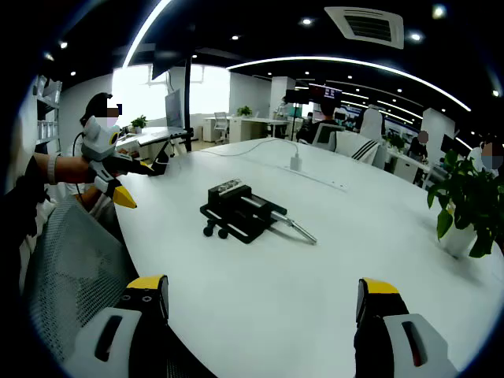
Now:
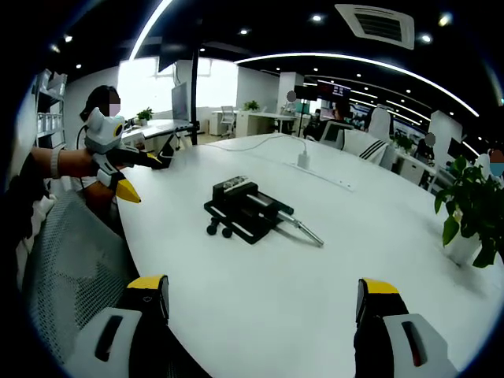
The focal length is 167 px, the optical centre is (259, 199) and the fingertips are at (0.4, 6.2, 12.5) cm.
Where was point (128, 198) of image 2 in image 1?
[125, 203]
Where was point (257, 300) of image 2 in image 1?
[254, 297]
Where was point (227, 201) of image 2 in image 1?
[222, 204]
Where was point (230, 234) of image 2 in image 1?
[226, 235]
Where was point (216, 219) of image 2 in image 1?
[212, 221]
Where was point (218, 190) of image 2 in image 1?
[213, 194]
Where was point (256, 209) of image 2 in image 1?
[250, 210]
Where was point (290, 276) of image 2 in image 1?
[285, 273]
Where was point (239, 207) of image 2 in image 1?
[234, 209]
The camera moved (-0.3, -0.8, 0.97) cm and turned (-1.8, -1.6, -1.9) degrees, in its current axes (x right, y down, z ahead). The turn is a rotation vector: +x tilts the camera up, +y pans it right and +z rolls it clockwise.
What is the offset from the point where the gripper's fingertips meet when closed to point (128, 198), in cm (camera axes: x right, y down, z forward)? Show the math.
In image 1: (125, 203)
Lens distortion: too large to triangulate
Depth ≈ 20.4 cm
Right of the camera ≈ -20.6 cm
Down from the camera ≈ -0.3 cm
From the fingertips = (right, down, depth) - fingertips = (-20.6, -0.3, 20.4) - (0.4, 6.2, 12.5) = (-21.0, -6.5, 7.9) cm
Is that point where the fingertips would close? no
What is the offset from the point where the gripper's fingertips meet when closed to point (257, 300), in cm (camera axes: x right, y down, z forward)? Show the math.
In image 1: (254, 297)
Lens distortion: too large to triangulate
Depth ≈ 19.1 cm
Right of the camera ≈ -0.3 cm
Down from the camera ≈ 13.2 cm
From the fingertips = (right, down, depth) - fingertips = (-0.3, 13.2, 19.1) - (0.4, 6.2, 12.5) = (-0.7, 7.0, 6.6) cm
Is that point where the fingertips would close? no
